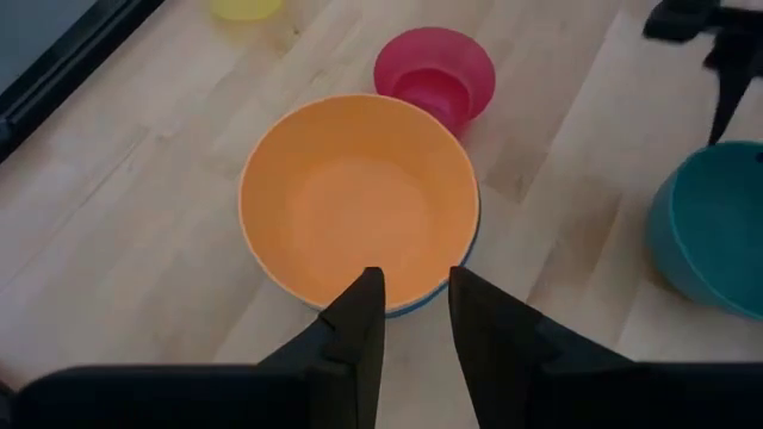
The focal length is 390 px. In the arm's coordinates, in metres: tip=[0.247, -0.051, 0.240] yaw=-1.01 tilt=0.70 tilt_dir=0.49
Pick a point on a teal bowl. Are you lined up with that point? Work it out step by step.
Teal bowl: at (706, 215)
Spot straight below the gripper: (379, 335)
Gap right in the picture ≈ 0.309 m
Gap up in the picture ≈ 0.108 m
Picture right, in the arm's axes = (cos(yaw), sin(yaw)) = (cos(-1.01), sin(-1.01)) = (0.532, -0.847)
Picture up, in the arm's axes = (-sin(yaw), cos(yaw)) = (0.847, 0.532)
Move = gap right · picture right + gap up · picture up = 0.309 · (0.532, -0.847) + 0.108 · (0.847, 0.532) = (0.256, -0.204) m
Target = tip + move = (0.247, -0.051) + (0.256, -0.204) = (0.503, -0.255) m
Length of the move = √(0.256² + (-0.204)²) = 0.327 m
Lined up (within 0.02 m)? 0.327 ≥ 0.02, so no
